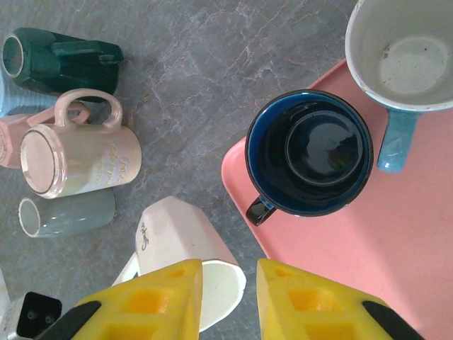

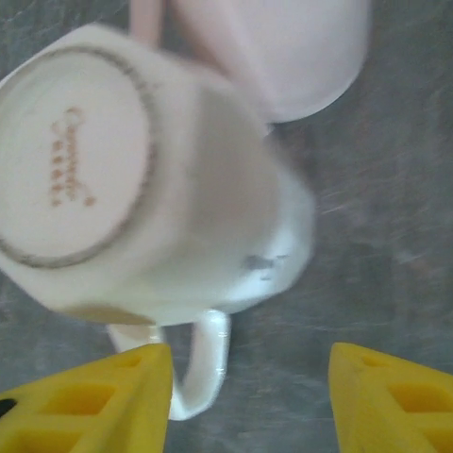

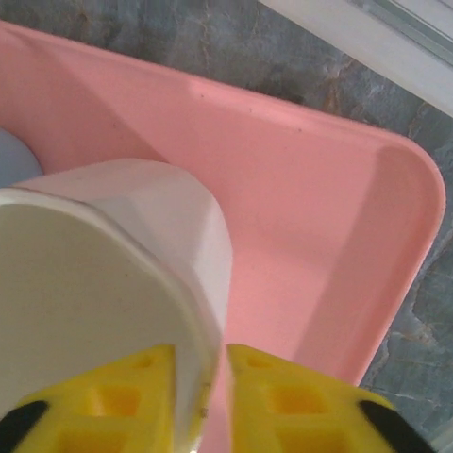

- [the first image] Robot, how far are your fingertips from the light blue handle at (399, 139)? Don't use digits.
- thirteen centimetres
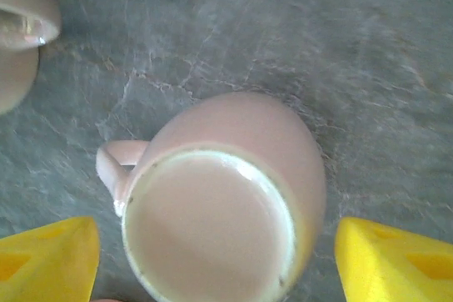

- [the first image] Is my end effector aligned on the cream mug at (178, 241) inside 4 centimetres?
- nope
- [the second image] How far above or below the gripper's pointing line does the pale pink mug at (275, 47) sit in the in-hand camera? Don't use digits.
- up seven centimetres
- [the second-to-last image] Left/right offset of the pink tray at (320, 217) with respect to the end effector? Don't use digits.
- right six centimetres
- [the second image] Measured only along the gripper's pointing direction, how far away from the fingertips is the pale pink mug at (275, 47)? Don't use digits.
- seven centimetres
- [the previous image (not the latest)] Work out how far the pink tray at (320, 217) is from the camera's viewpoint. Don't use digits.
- eighteen centimetres
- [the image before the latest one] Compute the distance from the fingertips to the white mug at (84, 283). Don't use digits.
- six centimetres
